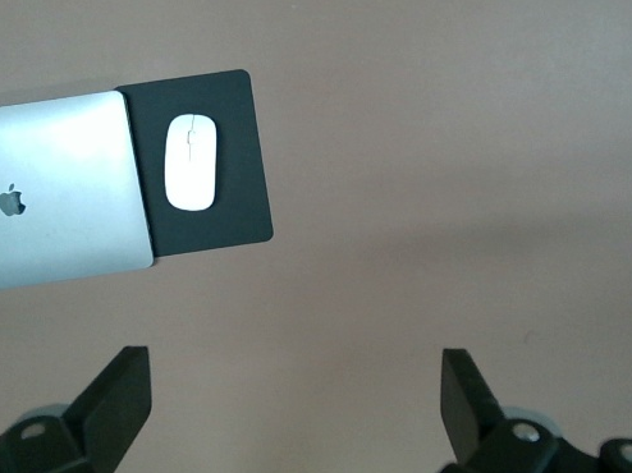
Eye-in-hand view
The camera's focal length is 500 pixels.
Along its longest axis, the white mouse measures 0.112 m.
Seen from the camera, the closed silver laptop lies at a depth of 0.575 m.
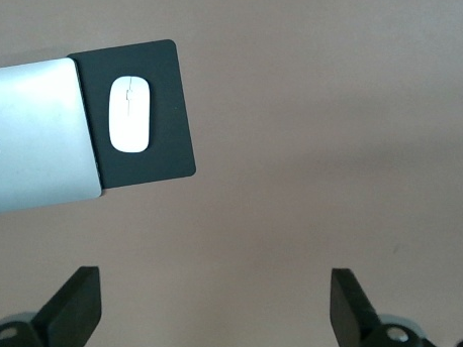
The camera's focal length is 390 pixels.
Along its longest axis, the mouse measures 0.113 m.
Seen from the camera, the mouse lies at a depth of 0.567 m.
